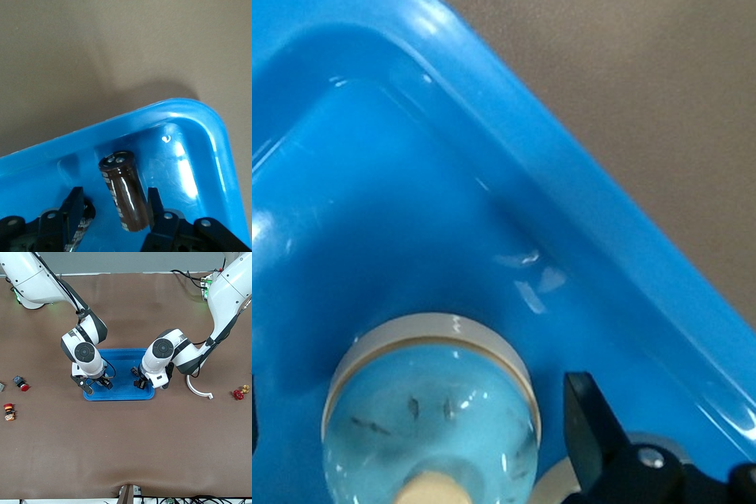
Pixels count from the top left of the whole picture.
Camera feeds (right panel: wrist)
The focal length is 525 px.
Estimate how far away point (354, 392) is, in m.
0.134
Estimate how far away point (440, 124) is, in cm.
13.8
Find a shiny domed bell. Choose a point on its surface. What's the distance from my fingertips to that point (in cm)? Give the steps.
Where the fingertips would meet: pixel (410, 383), depth ≈ 16.4 cm
Shiny domed bell: pixel (431, 418), depth ≈ 12.7 cm
Ahead = object depth - fingertip depth = 12.7 - 16.4 = -3.7 cm
Right of the fingertips ≈ 0.8 cm
Down from the fingertips ≈ -0.5 cm
Distance = √(ahead² + right² + down²) = √((-3.7)² + 0.8² + (-0.5)²) = 3.8 cm
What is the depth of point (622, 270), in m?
0.127
